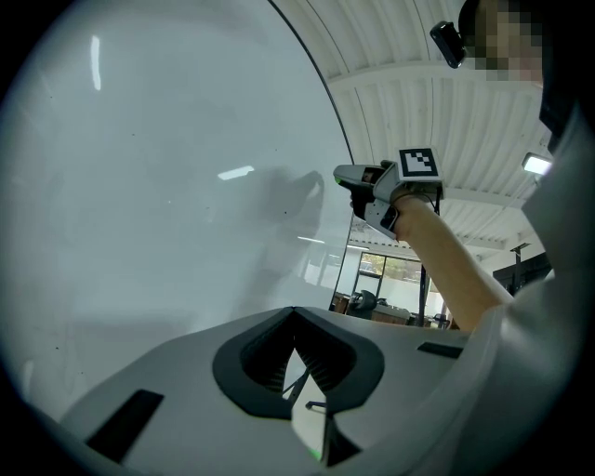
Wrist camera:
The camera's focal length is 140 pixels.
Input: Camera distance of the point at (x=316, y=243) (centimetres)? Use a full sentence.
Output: From where the picture was taken, the point at (x=316, y=243) is about 33.5 centimetres away.
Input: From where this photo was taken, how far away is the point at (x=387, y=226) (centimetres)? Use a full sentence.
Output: The range from the camera to the point at (x=387, y=226) is 19.6 centimetres.
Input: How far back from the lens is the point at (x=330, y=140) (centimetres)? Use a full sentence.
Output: The distance from the camera to the point at (x=330, y=140) is 33.6 centimetres.
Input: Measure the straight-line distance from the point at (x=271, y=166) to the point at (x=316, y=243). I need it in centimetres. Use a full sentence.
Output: The real-world distance between the point at (x=271, y=166) and the point at (x=316, y=243) is approximately 20.7 centimetres.
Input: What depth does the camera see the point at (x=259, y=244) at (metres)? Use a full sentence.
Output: The range from the camera to the point at (x=259, y=244) is 0.188 metres.
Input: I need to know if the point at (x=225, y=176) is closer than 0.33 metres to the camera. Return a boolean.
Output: True
